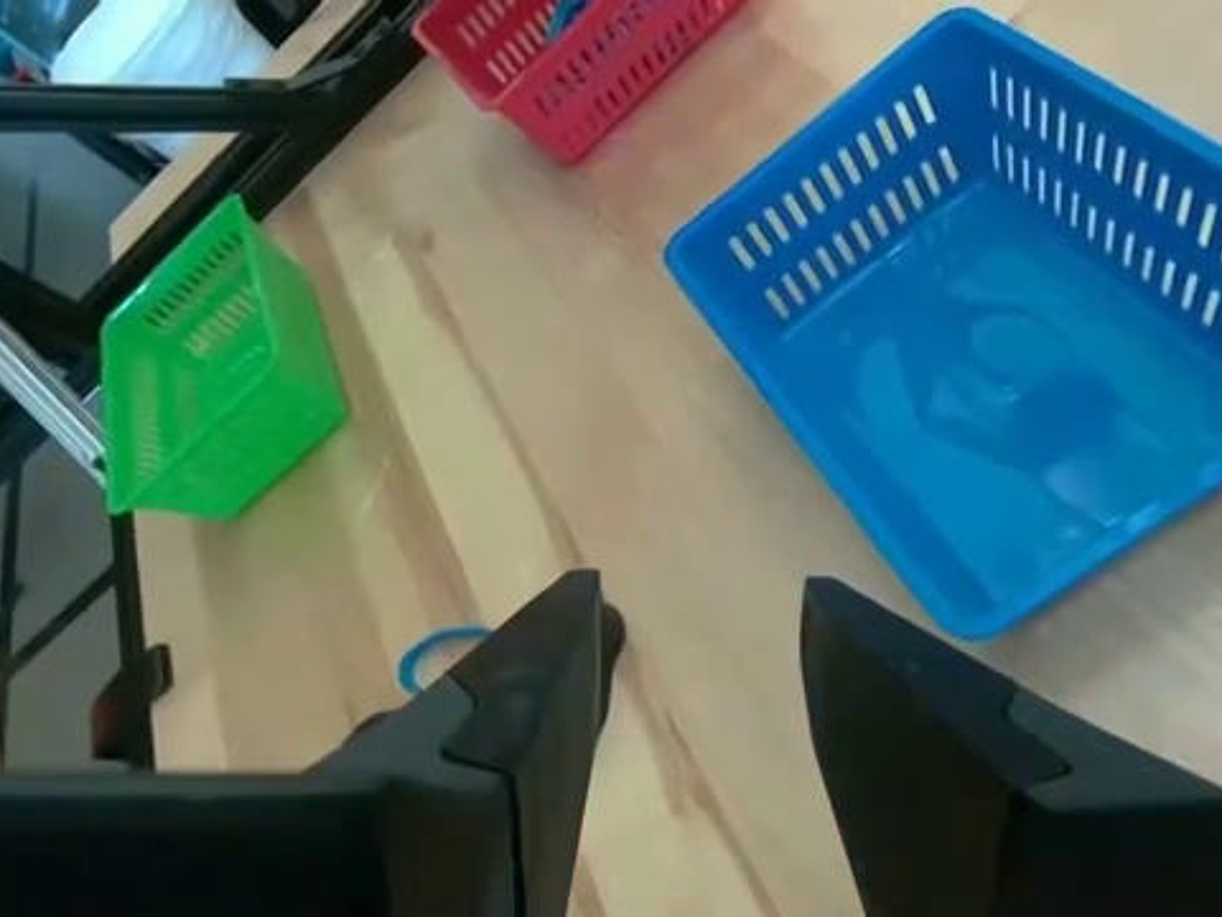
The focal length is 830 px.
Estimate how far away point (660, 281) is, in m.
0.335
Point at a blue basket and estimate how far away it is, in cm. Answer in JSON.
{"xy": [1042, 309], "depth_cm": 24.8}
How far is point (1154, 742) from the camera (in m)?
0.194
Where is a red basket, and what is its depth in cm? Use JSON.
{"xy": [566, 87], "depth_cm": 35.6}
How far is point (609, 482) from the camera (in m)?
0.308
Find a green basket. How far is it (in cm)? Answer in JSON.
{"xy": [238, 398], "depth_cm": 36.1}
